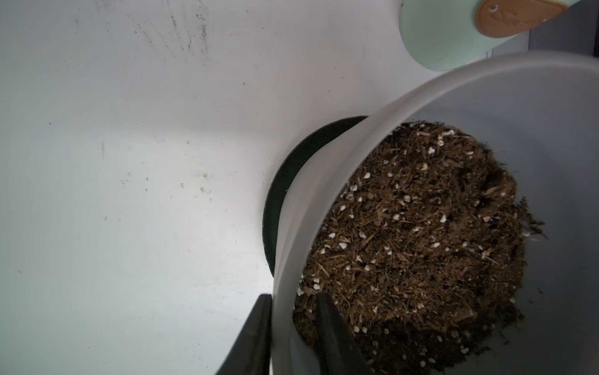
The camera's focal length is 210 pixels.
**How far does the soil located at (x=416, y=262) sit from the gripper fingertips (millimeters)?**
around 93 millimeters

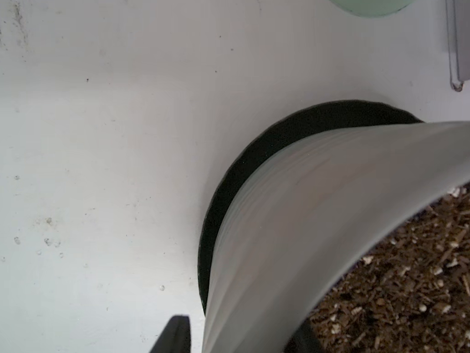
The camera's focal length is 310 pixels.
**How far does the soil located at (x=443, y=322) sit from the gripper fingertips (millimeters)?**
around 130 millimeters

